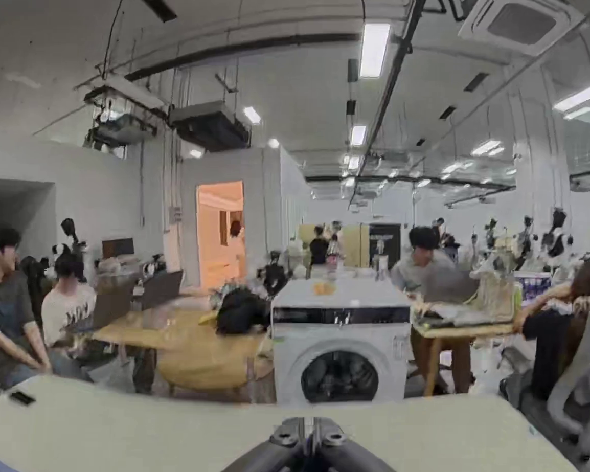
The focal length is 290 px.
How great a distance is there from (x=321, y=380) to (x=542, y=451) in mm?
900

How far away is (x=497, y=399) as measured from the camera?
0.69 meters

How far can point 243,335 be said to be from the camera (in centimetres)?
108.0

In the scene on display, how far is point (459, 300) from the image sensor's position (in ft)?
4.15

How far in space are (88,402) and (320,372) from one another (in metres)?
0.92

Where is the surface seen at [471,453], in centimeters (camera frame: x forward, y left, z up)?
(47.5, -43.4, -50.3)

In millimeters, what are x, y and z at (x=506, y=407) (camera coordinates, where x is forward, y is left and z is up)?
(630, -668, -500)

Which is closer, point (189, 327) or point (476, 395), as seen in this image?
point (476, 395)

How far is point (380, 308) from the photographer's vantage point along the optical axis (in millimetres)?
1076

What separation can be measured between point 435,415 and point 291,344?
63.2 cm

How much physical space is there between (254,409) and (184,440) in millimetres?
241

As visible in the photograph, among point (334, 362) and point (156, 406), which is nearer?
point (156, 406)

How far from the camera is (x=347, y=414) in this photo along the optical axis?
71.3 cm

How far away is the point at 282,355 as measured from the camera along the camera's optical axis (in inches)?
44.33

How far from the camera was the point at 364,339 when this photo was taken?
3.579 feet

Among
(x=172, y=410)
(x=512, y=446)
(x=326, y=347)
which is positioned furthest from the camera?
(x=326, y=347)

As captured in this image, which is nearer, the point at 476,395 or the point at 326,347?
the point at 476,395

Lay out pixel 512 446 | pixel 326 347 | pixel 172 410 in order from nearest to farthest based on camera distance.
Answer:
pixel 512 446 → pixel 172 410 → pixel 326 347

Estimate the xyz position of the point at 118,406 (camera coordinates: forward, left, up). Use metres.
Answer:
(0.714, 0.587, -0.517)

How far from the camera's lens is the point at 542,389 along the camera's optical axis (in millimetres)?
729

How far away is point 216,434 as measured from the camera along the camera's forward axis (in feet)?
2.06

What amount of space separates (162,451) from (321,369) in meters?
0.74

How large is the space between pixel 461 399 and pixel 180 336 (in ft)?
3.44
